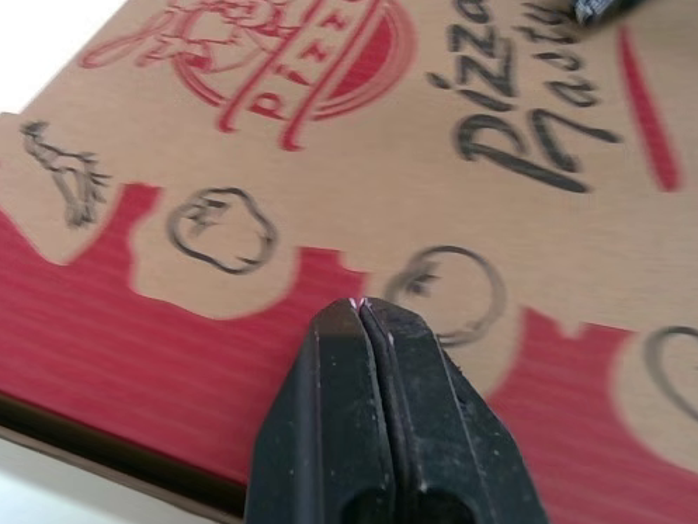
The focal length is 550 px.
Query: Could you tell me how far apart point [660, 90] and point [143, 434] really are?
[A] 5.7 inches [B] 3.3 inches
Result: [A] 5.7 inches
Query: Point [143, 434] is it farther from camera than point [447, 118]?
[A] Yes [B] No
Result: [B] No
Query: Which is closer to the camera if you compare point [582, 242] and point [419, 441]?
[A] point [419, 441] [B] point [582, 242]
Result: [A] point [419, 441]
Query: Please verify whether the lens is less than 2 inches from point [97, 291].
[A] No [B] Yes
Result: [A] No
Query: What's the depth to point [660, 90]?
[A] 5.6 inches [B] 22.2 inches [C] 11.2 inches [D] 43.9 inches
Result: [A] 5.6 inches
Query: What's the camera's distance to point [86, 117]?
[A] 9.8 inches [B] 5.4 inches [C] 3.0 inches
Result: [B] 5.4 inches
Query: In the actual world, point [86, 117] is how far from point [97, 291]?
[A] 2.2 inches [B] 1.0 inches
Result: [A] 2.2 inches
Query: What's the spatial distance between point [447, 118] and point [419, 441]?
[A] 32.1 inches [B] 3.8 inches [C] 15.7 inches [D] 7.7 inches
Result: [B] 3.8 inches
